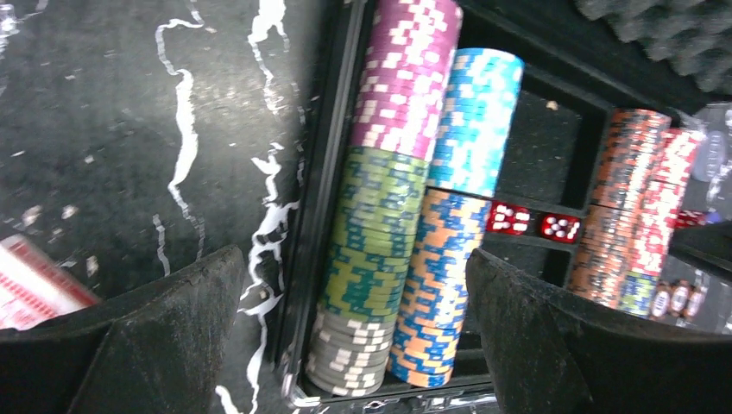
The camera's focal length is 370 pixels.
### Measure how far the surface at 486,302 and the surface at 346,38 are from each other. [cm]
distance from the surface at 486,302 to the surface at 346,38 is roughly 11.6 cm

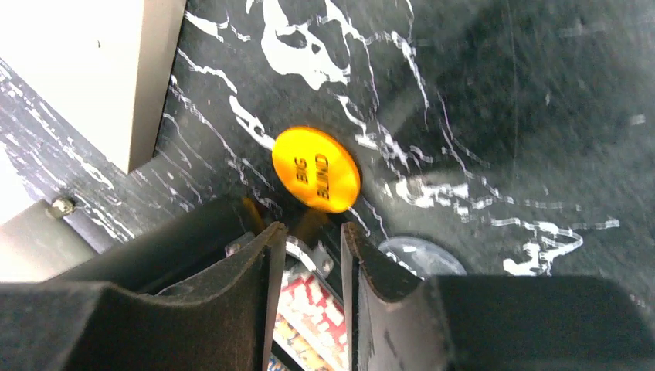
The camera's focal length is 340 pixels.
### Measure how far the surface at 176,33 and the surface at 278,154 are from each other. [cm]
distance from the surface at 176,33 to the surface at 278,154 is roughly 7.3 cm

